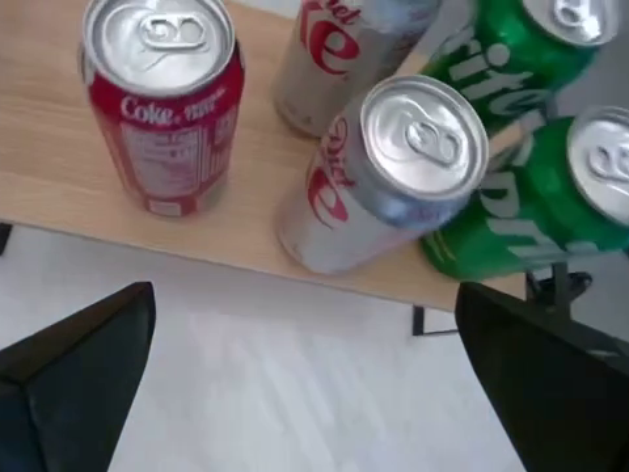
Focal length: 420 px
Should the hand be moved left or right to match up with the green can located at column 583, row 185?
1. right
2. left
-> 1
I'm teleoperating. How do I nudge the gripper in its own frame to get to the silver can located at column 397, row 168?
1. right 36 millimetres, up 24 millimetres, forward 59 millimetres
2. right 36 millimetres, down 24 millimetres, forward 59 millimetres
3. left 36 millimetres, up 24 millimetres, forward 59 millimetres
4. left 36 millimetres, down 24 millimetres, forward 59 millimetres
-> 1
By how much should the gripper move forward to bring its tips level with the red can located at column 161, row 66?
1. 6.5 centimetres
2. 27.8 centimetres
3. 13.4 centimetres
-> 1
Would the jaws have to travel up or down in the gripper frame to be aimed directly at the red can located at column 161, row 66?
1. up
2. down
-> 1
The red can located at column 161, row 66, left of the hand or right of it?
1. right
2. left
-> 2
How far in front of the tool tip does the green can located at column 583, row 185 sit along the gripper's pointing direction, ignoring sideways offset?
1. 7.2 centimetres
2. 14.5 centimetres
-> 1
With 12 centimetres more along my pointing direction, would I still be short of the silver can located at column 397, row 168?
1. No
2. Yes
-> 1
